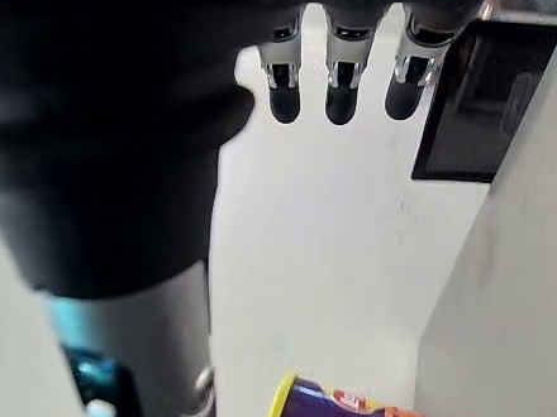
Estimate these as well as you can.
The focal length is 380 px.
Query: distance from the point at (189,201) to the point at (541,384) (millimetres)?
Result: around 466 mm
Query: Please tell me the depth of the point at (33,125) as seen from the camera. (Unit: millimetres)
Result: around 50 mm
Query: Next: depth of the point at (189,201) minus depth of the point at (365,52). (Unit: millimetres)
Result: around -92 mm
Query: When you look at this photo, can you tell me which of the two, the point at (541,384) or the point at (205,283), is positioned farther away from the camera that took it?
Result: the point at (541,384)
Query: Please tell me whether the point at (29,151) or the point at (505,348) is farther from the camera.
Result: the point at (505,348)
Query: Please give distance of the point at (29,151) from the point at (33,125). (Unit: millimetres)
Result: around 3 mm
